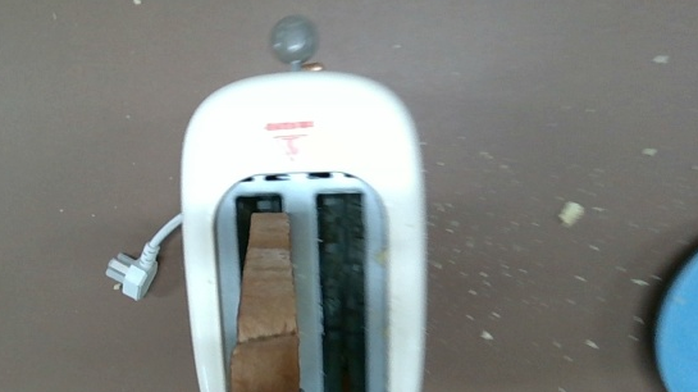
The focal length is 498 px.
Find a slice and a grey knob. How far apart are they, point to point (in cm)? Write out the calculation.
Slice: at (268, 327), depth ≈ 14.8 cm
Grey knob: at (295, 37), depth ≈ 25.7 cm
Gap in the image plane ≈ 12.9 cm
Depth gap = 25.7 − 14.8 = 10.9 cm
Distance = √(gap in the image plane² + depth gap²) = √(12.9² + 10.9²) = 16.9 cm
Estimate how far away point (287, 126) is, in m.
0.245
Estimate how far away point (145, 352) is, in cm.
45.0
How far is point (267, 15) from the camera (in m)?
0.390
